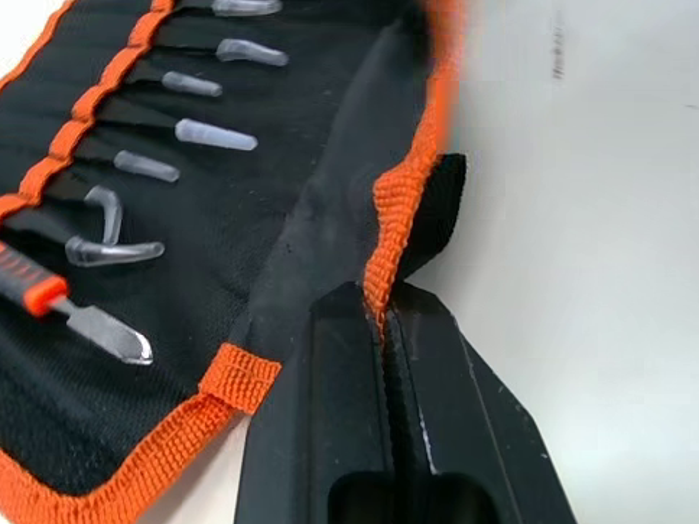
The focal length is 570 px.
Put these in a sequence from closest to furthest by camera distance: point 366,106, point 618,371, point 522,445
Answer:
point 522,445, point 618,371, point 366,106

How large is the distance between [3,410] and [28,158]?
3.19 inches

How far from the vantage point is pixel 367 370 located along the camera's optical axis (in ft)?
0.23

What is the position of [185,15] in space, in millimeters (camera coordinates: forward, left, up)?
(177, 53, 79)

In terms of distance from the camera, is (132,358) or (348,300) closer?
(348,300)

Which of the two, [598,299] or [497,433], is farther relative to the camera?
[598,299]

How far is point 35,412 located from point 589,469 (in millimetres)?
104

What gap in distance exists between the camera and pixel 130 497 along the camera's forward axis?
0.324ft

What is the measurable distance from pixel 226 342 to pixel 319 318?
4.4 cm

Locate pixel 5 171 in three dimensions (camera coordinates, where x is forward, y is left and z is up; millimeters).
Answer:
(161, 102, 27)

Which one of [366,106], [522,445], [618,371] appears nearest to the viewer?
[522,445]

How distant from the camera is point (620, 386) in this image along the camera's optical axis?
0.325 ft

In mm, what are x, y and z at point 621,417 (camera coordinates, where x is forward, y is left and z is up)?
(97, -45, -26)

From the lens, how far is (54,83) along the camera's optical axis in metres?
0.18

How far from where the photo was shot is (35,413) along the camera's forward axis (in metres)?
0.11

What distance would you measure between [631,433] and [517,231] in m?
0.04

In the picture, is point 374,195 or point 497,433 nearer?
point 497,433

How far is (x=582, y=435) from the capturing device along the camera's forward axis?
98mm

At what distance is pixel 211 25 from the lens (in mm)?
170

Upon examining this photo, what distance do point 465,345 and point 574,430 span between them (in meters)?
0.04

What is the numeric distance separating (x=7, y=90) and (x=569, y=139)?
0.18 meters

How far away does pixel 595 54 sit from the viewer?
131mm

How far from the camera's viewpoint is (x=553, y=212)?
11.5 centimetres
